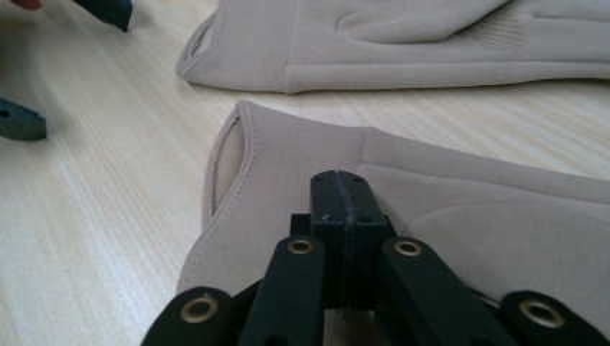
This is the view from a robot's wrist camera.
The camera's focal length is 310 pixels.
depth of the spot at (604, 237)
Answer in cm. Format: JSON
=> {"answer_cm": 8.5}
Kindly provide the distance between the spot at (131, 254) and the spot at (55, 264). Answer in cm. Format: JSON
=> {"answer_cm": 3.1}
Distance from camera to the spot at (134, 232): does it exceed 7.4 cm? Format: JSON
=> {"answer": true}
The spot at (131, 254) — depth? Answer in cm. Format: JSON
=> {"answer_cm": 12.0}
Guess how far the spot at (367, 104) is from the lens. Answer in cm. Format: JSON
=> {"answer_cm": 14.3}
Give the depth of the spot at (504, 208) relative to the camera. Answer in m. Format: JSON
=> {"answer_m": 0.092}
